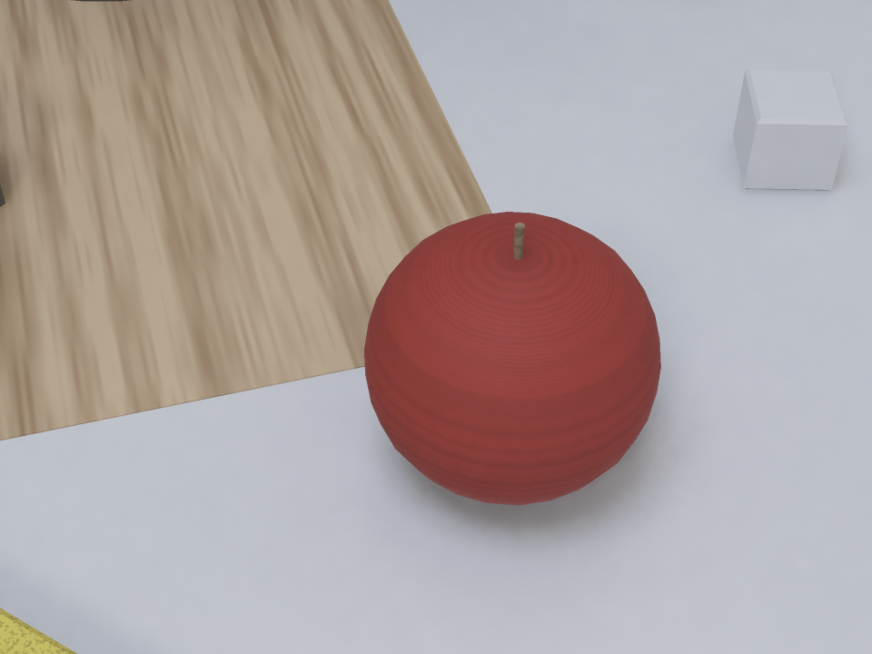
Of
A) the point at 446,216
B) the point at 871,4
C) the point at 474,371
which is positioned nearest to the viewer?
the point at 474,371

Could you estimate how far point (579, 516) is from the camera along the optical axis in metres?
0.402

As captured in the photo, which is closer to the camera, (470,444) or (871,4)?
(470,444)

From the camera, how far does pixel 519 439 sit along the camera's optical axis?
359 millimetres

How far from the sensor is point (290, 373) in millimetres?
439

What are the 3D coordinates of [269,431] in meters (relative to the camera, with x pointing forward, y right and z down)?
(0.423, -0.049, 0.030)

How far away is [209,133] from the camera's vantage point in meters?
0.524

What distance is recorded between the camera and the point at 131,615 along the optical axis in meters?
0.378

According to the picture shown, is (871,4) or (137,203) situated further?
(871,4)

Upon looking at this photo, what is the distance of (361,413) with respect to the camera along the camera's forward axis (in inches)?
16.86

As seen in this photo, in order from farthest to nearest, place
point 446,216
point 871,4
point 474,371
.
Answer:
point 871,4 → point 446,216 → point 474,371

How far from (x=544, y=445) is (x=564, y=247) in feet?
0.170

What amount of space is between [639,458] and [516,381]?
7.8cm

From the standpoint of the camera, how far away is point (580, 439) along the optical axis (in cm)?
36.3

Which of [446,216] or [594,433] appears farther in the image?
[446,216]

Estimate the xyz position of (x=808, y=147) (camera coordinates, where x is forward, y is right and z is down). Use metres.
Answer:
(0.489, 0.126, -0.061)

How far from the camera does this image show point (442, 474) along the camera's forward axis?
1.232ft

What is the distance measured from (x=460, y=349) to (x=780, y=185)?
7.50 inches

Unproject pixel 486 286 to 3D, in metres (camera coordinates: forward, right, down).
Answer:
(0.362, 0.013, -0.010)

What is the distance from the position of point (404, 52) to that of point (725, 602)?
0.881 feet

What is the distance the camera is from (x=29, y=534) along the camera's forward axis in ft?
1.300

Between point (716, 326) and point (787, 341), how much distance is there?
0.073 feet

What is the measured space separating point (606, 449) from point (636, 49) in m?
0.241
